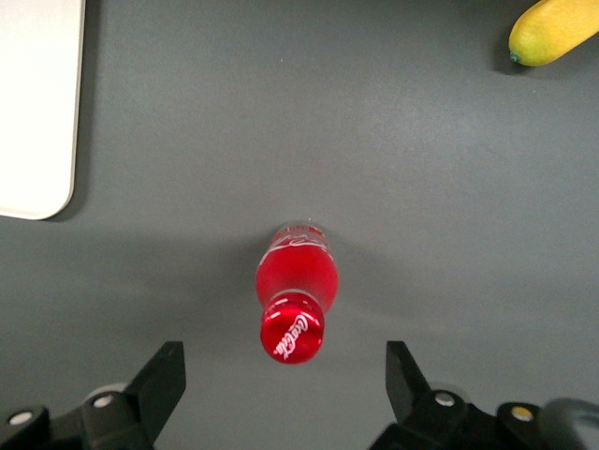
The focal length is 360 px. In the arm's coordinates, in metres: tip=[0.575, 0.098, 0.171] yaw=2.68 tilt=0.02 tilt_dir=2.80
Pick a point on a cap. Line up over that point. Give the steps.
Cap: at (292, 332)
Going straight down, the gripper lands at: (281, 349)
Offset right in the image ≈ 0.005 m
Offset up in the image ≈ 0.009 m
Image right, in the arm's axes = (cos(yaw), sin(yaw)) = (cos(2.68), sin(2.68)) = (-0.895, 0.445)
Image up, in the arm's axes = (-sin(yaw), cos(yaw)) = (-0.445, -0.895)
Move = offset right × image right + offset up × image up = 0.005 × (-0.895, 0.445) + 0.009 × (-0.445, -0.895) = (-0.008, -0.006) m
Target = tip + move = (0.575, 0.098) + (-0.008, -0.006) = (0.567, 0.092) m
Length of the move = √((-0.008)² + (-0.006)²) = 0.010 m
Lined up already (within 0.02 m)? 0.010 < 0.02, so yes
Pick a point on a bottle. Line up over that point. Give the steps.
Bottle: at (296, 274)
Going straight down, the gripper lands at: (281, 349)
Offset right in the image ≈ 0.007 m
Offset up in the image ≈ 0.022 m
Image right, in the arm's axes = (cos(yaw), sin(yaw)) = (cos(2.68), sin(2.68)) = (-0.895, 0.445)
Image up, in the arm's axes = (-sin(yaw), cos(yaw)) = (-0.445, -0.895)
Move = offset right × image right + offset up × image up = 0.007 × (-0.895, 0.445) + 0.022 × (-0.445, -0.895) = (-0.016, -0.017) m
Target = tip + move = (0.575, 0.098) + (-0.016, -0.017) = (0.559, 0.081) m
Length of the move = √((-0.016)² + (-0.017)²) = 0.023 m
Lined up already (within 0.02 m)? 0.023 ≥ 0.02, so no
